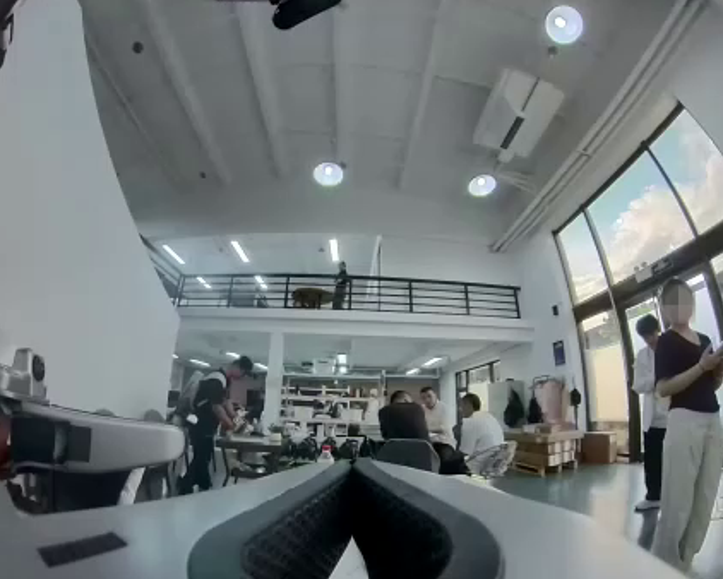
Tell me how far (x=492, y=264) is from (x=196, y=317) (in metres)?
6.567

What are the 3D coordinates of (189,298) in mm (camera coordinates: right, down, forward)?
(-3573, 97, 4790)

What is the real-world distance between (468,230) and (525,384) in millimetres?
3656

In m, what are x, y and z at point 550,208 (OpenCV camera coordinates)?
(3.693, -1.712, 4.483)

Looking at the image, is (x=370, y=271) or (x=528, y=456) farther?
(x=370, y=271)

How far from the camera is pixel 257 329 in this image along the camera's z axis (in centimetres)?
455.9

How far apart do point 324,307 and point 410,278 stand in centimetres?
195.6

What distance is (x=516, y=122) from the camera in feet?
10.614

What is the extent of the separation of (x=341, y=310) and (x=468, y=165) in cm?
398.5

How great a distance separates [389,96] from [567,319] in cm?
500.0

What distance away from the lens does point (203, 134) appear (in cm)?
421.8

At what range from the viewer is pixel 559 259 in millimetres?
4523

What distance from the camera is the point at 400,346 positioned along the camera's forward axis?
215.66 inches

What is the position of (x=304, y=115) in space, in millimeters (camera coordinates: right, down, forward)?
(-1035, -3304, 4486)

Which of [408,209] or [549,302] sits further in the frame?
[408,209]

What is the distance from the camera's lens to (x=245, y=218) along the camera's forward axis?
209.98 inches

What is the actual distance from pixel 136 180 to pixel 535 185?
8652 millimetres

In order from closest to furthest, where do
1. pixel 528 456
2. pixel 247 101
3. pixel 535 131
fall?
pixel 528 456 → pixel 535 131 → pixel 247 101

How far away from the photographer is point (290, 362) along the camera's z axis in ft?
16.642

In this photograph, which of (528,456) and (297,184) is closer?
(528,456)

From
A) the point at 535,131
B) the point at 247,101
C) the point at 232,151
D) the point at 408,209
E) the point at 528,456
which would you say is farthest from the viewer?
the point at 408,209

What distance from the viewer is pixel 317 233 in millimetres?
5601

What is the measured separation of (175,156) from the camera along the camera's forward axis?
15.236 ft
